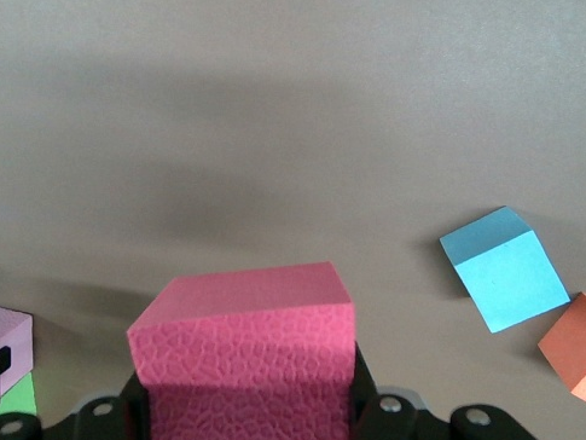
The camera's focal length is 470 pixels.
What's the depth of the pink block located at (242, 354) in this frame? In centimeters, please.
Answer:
12.3 centimeters from the camera.
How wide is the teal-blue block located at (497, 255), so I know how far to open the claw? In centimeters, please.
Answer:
Roughly 5.7 centimeters.
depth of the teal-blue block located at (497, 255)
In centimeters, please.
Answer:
The camera is 32.2 centimeters from the teal-blue block located at (497, 255).
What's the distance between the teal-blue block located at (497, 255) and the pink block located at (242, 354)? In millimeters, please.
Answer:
About 254 millimeters.
